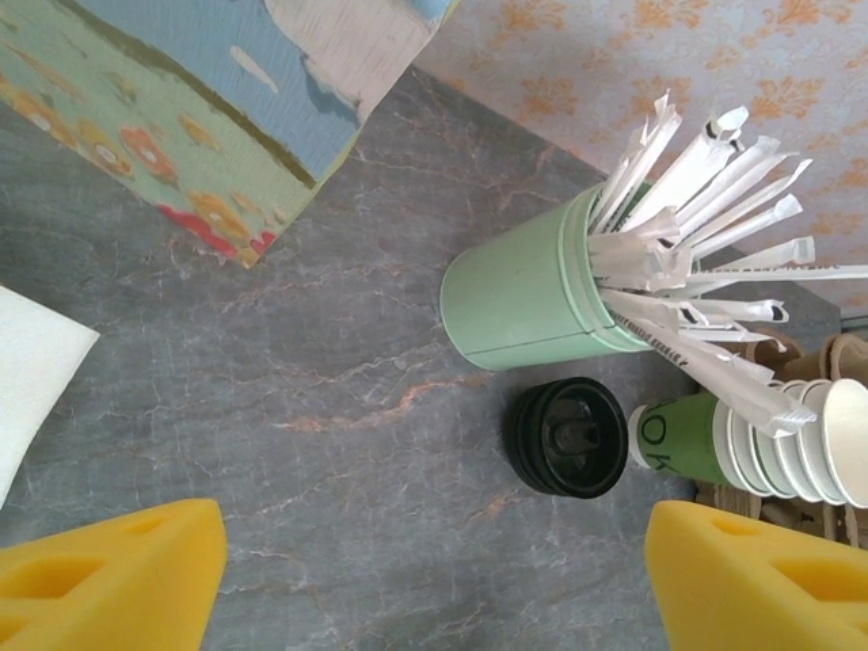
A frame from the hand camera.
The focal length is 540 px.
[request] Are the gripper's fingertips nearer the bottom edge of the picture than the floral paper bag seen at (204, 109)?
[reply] Yes
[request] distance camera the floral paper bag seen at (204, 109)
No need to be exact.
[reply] Approximately 23 cm
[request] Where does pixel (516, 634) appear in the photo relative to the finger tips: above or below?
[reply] Below
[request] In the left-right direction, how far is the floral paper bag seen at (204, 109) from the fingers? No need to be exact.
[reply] Left 10 cm
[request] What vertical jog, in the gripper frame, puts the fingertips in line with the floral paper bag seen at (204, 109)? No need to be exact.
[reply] Up 6 cm
